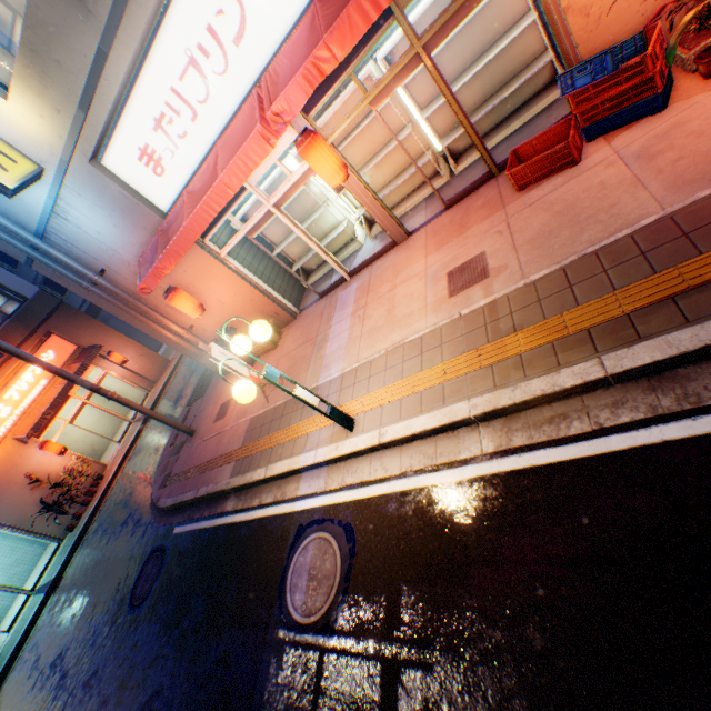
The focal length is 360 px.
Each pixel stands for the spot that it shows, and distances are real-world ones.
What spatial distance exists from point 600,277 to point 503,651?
12.1 ft

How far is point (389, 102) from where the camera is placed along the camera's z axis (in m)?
6.86

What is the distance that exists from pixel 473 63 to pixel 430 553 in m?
8.16

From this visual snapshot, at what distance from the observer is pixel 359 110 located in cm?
596

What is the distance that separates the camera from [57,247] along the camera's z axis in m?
8.88

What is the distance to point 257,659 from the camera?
15.1 ft

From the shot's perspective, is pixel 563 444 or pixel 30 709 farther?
pixel 30 709

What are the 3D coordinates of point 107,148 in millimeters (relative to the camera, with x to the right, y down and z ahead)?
(-4927, -4112, 7055)

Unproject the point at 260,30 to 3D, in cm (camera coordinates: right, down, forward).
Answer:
(-144, -493, 539)

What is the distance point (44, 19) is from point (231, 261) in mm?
4689

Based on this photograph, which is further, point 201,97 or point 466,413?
point 201,97

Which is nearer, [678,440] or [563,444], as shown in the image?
[678,440]

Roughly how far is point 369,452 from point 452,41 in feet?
24.3

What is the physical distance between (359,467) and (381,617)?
184 centimetres

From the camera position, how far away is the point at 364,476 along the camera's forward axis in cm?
501

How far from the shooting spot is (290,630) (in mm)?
4477

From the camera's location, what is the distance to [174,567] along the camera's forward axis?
24.5 ft

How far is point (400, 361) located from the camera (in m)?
5.52

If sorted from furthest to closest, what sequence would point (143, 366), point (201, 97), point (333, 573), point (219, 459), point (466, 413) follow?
point (143, 366) → point (219, 459) → point (201, 97) → point (333, 573) → point (466, 413)

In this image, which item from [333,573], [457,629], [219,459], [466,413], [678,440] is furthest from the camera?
[219,459]

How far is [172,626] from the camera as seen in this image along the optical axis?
6355 mm

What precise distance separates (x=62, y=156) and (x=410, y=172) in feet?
23.2

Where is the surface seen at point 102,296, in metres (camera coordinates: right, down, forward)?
(-6.78, -1.59, 9.53)
